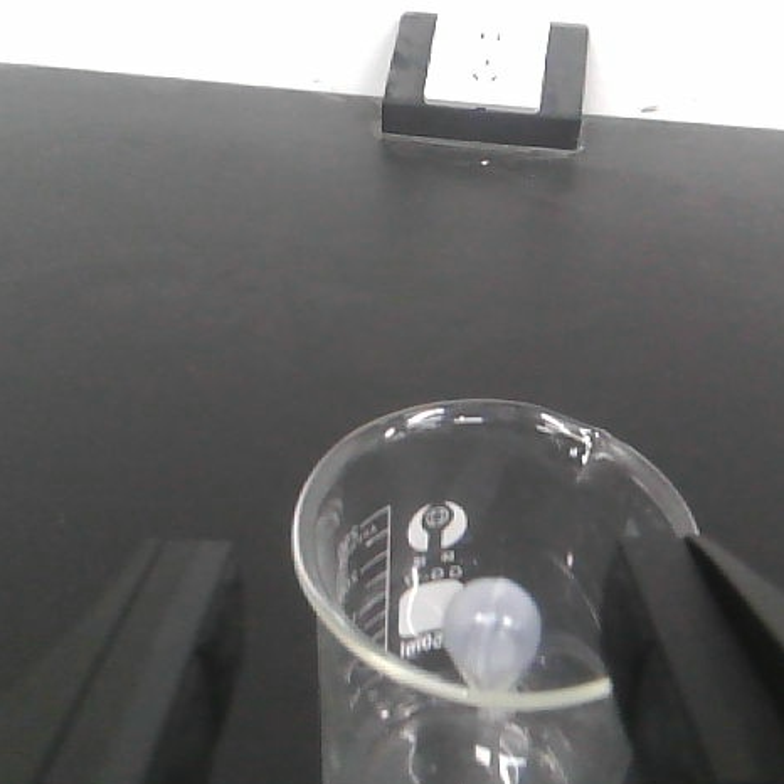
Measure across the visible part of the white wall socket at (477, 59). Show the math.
True span: about 8.5 cm
Endpoints: (431, 55), (543, 67)
Span in the image = sqrt((543 - 431)^2 + (67 - 55)^2) = 113 px
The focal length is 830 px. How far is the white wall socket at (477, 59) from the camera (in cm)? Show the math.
Depth = focal length * true span / span in the image = 830 * 8.5 / 113 = 62.4 cm
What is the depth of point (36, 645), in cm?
24.3
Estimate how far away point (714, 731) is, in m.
0.076
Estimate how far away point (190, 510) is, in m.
0.292
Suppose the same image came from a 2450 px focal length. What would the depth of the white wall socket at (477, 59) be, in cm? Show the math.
Depth = focal length * true span / span in the image = 2450 * 8.5 / 113 = 184.3 cm
